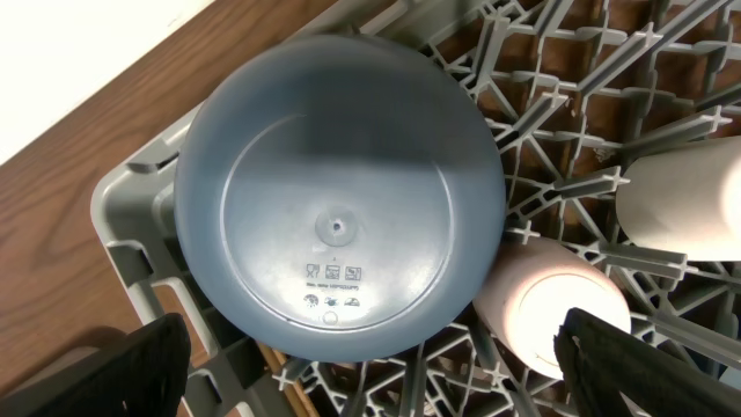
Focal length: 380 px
Query: Can you see if the white cup at pixel (x=544, y=282) is left of the fingertips? Write 1 for yes and 0 for no.
Result: 0
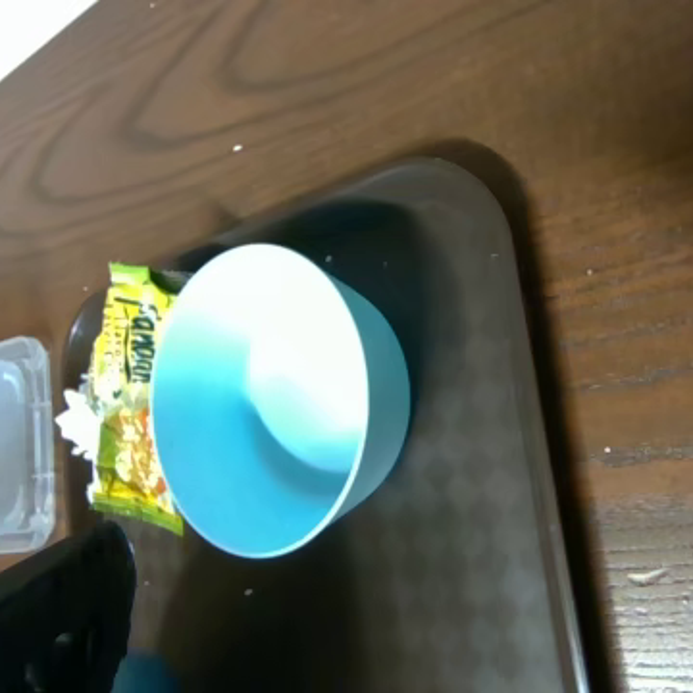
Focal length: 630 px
Query: Can you see if the light-blue bowl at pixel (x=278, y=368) is left of the fingertips? Write 1 for yes and 0 for no.
Result: 1
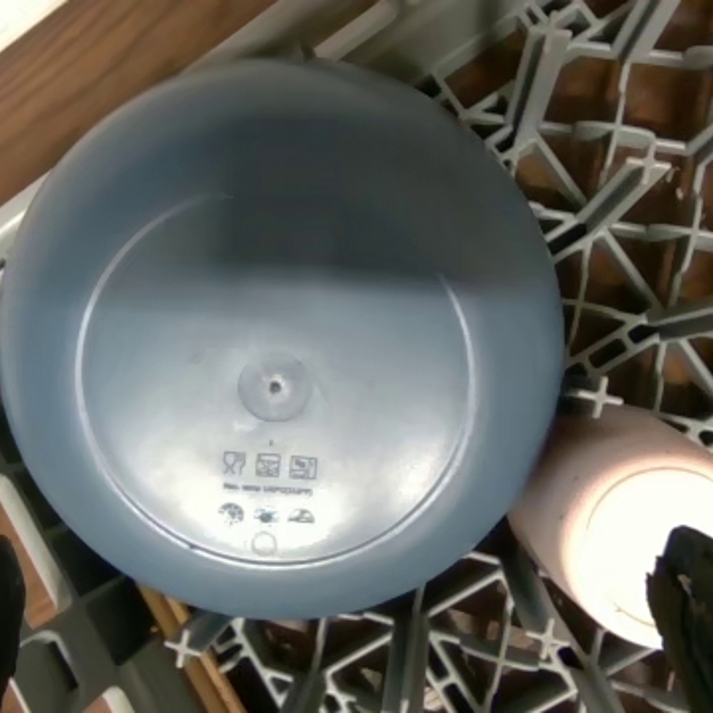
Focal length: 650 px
Query: Can you see if the white cup at pixel (x=630, y=482) is left of the fingertips? Write 1 for yes and 0 for no.
Result: 0
